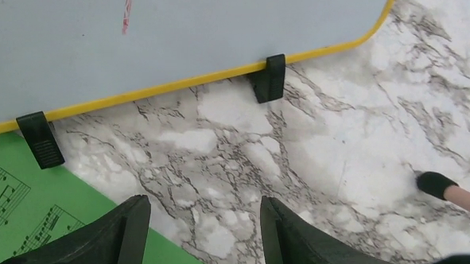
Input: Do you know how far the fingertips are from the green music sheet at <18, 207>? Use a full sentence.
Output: Measured at the fingertips, my distance to the green music sheet at <18, 207> is 11.6 cm.
